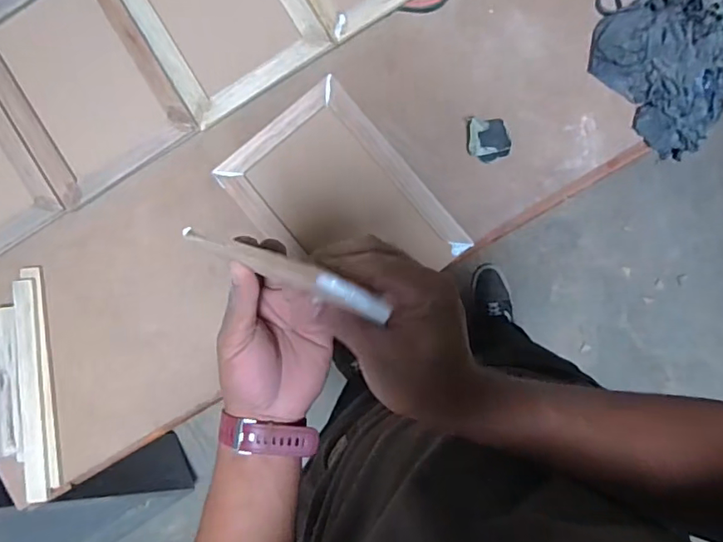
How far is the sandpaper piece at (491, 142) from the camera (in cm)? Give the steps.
Endpoints: (488, 119), (488, 163)
True span ~ 5.7 cm
Apparent span = 163 - 119 = 44 px
Focal length ~ 530 px
Depth = focal length * true span / apparent span = 530 * 5.7 / 44 = 68.7 cm
